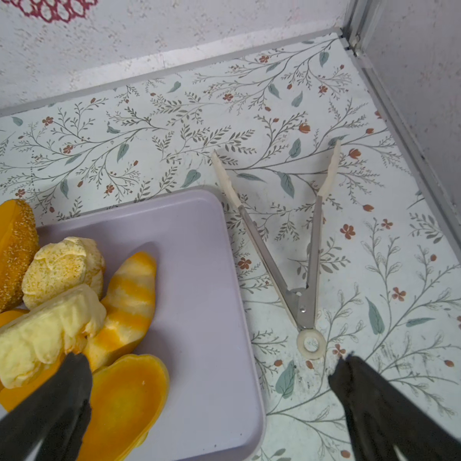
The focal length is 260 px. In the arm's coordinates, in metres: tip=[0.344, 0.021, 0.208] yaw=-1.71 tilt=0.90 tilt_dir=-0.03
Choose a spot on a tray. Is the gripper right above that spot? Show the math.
Tray: pixel (209, 426)
Spot straight below the gripper: (240, 358)
Gap right in the image ≈ -0.033 m
Gap up in the image ≈ -0.056 m
Image right, in the arm's axes = (cos(yaw), sin(yaw)) = (cos(-1.71), sin(-1.71)) = (-0.139, -0.990)
Image up, in the arm's axes = (-sin(yaw), cos(yaw)) = (0.990, -0.139)
Move = gap right × image right + gap up × image up = -0.033 × (-0.139, -0.990) + (-0.056) × (0.990, -0.139) = (-0.051, 0.040) m
Target = tip + move = (0.344, 0.021) + (-0.051, 0.040) = (0.293, 0.061) m
Distance to move = √((-0.051)² + 0.040²) = 0.065 m
Lined up (within 0.02 m)? 0.065 ≥ 0.02, so no
